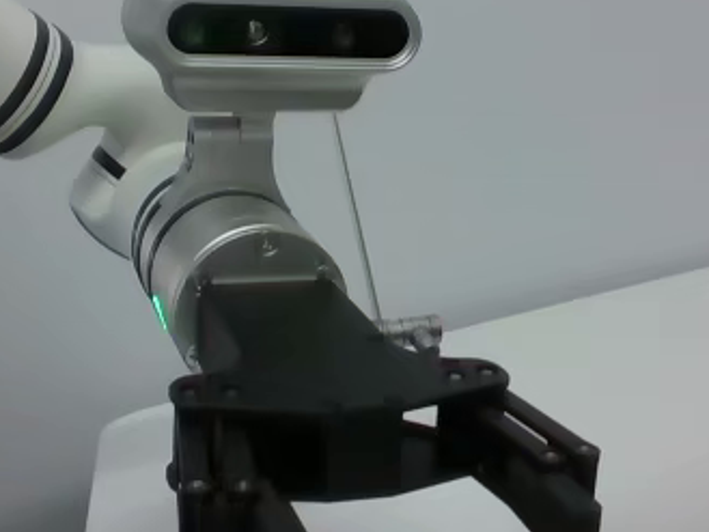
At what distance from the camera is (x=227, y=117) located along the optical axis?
0.483 metres

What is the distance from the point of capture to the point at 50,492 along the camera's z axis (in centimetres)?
86.6

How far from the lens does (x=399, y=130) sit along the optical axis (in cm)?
86.5

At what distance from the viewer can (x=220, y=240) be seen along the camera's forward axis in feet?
1.493

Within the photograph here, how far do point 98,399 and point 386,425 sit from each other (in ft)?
1.758

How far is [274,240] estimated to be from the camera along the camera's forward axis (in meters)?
0.458

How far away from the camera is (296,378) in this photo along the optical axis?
0.367m

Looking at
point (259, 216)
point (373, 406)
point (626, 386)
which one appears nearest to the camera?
point (373, 406)

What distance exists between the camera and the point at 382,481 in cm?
36.1

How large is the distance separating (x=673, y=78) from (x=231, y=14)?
51.2 centimetres

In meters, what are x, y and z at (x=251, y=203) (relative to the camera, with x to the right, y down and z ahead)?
(-0.038, -0.023, 0.483)

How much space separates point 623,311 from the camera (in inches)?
32.80

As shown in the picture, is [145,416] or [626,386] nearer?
[626,386]

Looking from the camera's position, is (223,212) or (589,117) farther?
(589,117)

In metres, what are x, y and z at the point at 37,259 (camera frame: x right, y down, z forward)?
(-0.204, -0.004, 0.838)

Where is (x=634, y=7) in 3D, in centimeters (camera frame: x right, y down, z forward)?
(18.7, -17.3, 87.1)

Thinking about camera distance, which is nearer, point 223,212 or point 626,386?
point 223,212

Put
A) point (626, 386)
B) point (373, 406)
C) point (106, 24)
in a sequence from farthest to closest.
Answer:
point (106, 24) → point (626, 386) → point (373, 406)

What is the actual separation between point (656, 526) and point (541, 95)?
404 mm

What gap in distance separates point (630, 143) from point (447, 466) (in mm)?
552

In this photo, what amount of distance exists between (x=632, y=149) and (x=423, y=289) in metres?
0.171

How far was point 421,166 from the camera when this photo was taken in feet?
2.860

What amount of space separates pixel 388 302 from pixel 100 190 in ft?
1.217
